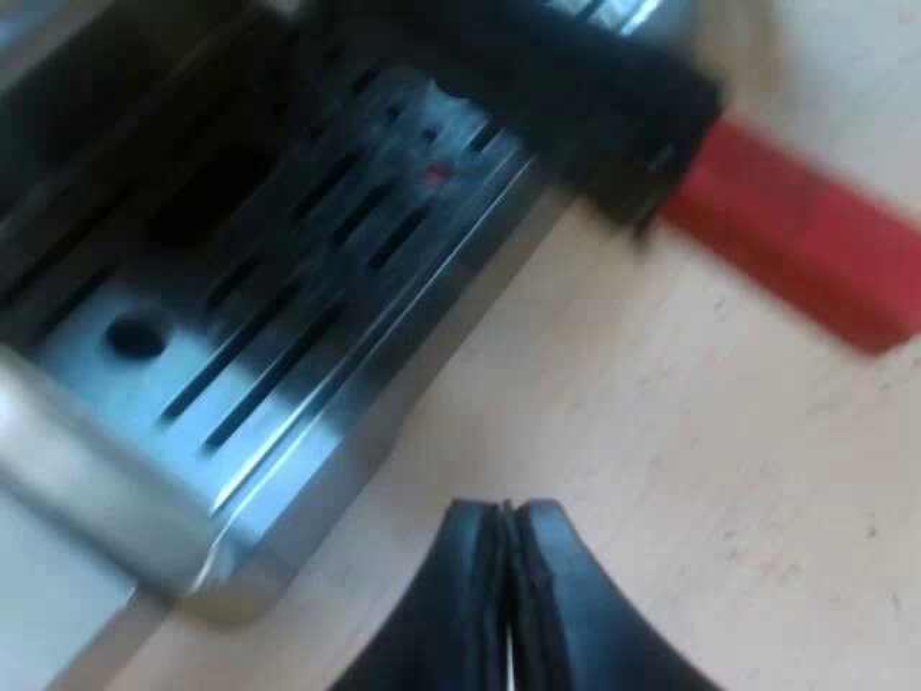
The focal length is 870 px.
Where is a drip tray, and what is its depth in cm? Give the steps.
Location: (235, 281)
Edge pixels: (109, 132), (428, 379)
Span in pixels = sqrt((428 - 109)^2 + (379 - 132)^2) = 403 px
Real span: about 13.3 cm
Depth = focal length * real span / span in pixels = 870 * 13.3 / 403 = 28.7 cm
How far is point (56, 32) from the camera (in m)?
0.25
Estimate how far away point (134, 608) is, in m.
0.25
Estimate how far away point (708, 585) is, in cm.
31.8
